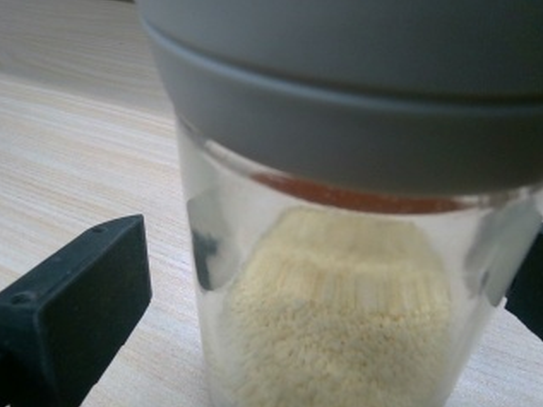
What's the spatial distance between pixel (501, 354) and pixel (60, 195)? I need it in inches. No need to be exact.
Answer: 10 in
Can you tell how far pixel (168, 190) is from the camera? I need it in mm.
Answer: 244 mm
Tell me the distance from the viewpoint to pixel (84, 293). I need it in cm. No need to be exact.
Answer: 7 cm
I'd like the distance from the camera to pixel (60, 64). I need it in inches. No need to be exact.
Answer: 15 in
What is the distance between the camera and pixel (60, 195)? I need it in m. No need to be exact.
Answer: 0.24 m
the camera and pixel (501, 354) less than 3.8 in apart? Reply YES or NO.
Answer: NO
